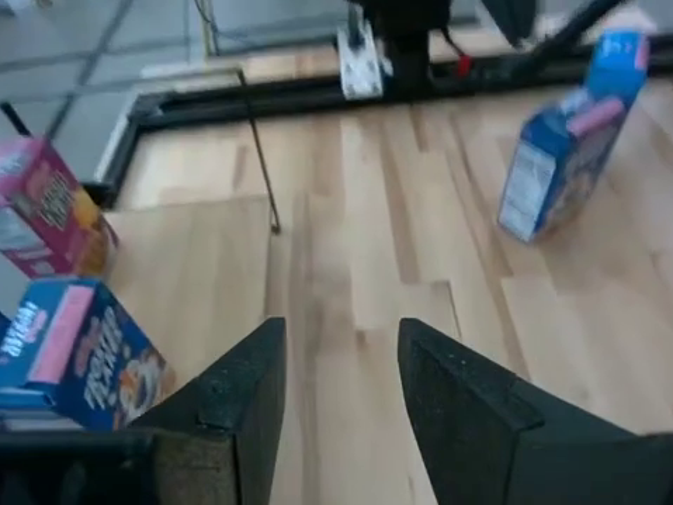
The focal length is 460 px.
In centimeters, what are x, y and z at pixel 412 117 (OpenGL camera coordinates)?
(9.3, 16.8, -57.8)

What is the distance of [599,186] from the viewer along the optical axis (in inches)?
18.79

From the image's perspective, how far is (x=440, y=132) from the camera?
1.818ft

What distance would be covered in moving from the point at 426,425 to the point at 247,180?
471 millimetres

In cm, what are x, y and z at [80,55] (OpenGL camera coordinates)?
(-158.0, 121.7, -268.7)

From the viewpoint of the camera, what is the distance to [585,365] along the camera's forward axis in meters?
0.36

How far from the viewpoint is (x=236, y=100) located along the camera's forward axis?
24.31 inches

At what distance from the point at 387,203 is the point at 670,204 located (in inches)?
10.49

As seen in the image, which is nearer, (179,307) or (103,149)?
(179,307)

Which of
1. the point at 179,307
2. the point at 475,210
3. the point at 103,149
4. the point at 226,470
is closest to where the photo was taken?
the point at 226,470

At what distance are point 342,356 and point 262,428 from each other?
309mm

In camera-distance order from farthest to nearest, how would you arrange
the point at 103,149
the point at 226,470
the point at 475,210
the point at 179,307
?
the point at 103,149
the point at 475,210
the point at 179,307
the point at 226,470

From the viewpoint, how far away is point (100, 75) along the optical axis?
2.50 metres

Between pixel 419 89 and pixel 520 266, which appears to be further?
pixel 419 89

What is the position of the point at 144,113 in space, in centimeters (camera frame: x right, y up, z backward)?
(-26.5, 19.1, -60.6)

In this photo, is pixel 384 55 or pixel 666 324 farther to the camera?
pixel 384 55

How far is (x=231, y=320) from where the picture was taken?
0.35m

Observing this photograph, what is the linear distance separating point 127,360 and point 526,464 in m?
0.25

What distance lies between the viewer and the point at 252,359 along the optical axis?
8.0 cm

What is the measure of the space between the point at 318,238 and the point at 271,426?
1.256 ft

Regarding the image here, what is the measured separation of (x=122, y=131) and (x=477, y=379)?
623mm

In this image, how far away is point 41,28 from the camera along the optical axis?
3.02 meters

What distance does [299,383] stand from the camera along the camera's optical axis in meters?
0.37
